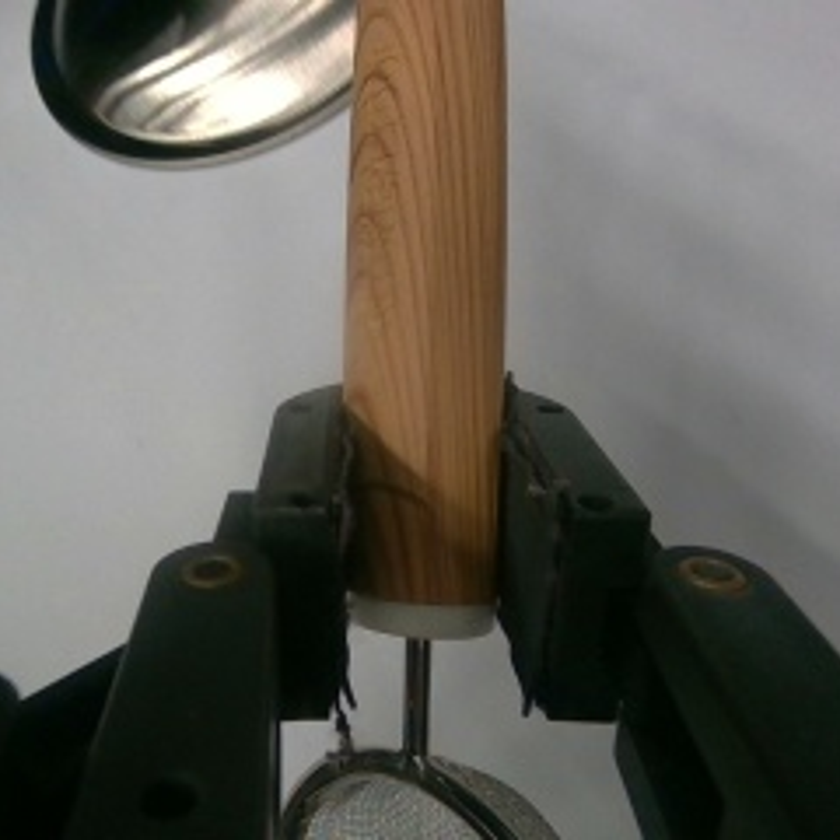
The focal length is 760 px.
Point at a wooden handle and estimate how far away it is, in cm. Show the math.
Pixel: (428, 183)
Opposite edges: (349, 300), (503, 303)
Span in the image = √((503 - 349)² + (303 - 300)²) = 154 px
Physical span ≈ 2.0 cm
Distance from the camera = focal length × physical span / span in the image = 760 × 2.0 / 154 = 9.9 cm
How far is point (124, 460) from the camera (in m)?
0.204
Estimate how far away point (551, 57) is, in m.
0.203
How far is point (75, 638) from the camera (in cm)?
19.3
